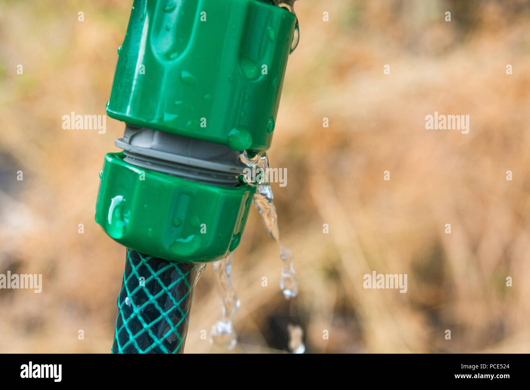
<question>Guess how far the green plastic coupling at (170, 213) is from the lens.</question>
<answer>around 4.9 in</answer>
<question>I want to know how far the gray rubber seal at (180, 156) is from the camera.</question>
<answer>around 4.8 in</answer>
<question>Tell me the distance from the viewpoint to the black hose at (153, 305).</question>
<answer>around 5.2 in</answer>
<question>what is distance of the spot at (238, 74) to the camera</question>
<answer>around 4.8 in</answer>
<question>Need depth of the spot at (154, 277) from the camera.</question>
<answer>around 5.2 in</answer>
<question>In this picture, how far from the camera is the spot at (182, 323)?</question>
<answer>around 5.4 in</answer>
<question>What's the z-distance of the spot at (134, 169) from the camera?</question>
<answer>around 4.9 in</answer>
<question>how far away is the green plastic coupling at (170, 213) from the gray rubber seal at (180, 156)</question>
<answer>around 0.5 in</answer>
